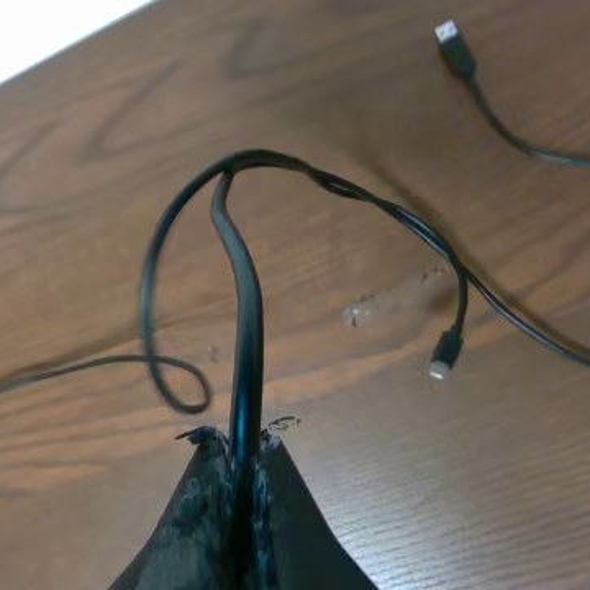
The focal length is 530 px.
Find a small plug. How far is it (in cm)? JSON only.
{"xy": [451, 343], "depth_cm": 34.2}
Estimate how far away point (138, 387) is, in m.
0.398
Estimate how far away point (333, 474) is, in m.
0.351
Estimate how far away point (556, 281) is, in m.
0.330
